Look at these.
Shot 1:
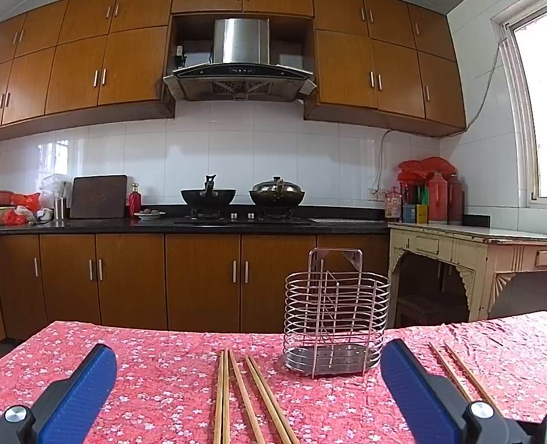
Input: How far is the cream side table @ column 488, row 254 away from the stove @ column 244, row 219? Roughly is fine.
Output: 1.2 meters
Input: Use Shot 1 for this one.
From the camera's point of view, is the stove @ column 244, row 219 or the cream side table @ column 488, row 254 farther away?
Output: The stove
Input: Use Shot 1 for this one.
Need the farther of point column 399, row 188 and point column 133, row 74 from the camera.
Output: Point column 399, row 188
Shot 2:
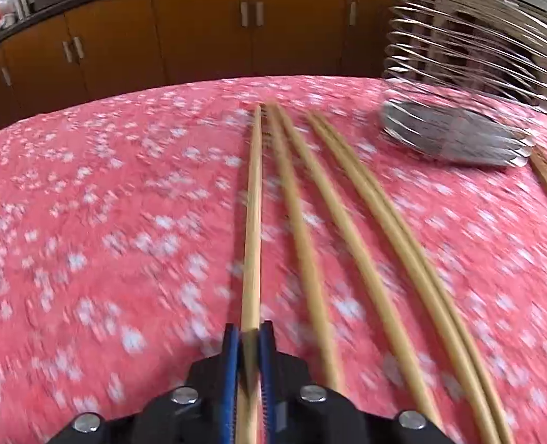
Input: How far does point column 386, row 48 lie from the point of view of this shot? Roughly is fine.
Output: 1.2 meters
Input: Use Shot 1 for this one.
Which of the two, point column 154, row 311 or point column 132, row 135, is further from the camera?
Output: Point column 132, row 135
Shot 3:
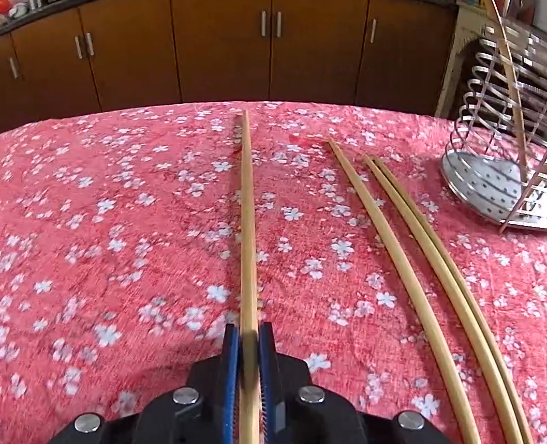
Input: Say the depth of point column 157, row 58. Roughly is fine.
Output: 1.1 meters
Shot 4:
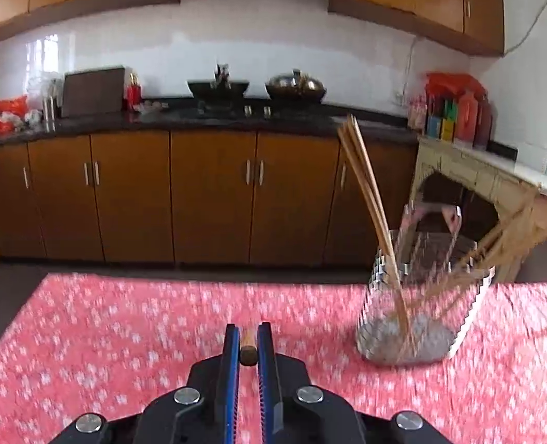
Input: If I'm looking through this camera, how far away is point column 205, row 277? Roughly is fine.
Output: 1.5 meters
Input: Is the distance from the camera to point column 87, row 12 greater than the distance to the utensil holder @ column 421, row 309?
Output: Yes
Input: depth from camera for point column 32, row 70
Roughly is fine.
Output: 1.5 meters
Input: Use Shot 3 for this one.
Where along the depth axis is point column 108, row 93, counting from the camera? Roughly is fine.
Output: 1.2 meters
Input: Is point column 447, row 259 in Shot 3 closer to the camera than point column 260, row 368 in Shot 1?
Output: Yes
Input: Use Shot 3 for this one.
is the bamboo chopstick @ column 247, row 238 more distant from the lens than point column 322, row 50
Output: No
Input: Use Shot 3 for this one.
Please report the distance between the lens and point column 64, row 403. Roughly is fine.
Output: 0.1 meters
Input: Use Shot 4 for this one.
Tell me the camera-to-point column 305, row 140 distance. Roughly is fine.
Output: 1.4 meters
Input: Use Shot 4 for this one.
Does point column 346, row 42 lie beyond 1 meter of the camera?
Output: Yes
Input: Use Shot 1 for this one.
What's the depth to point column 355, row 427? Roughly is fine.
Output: 0.3 meters
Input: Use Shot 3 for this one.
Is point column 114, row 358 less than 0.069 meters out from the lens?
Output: No
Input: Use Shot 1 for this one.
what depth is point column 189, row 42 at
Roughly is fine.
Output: 2.0 meters
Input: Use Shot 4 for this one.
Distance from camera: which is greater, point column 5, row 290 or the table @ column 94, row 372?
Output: Point column 5, row 290
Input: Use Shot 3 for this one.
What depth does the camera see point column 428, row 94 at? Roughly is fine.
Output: 1.3 meters
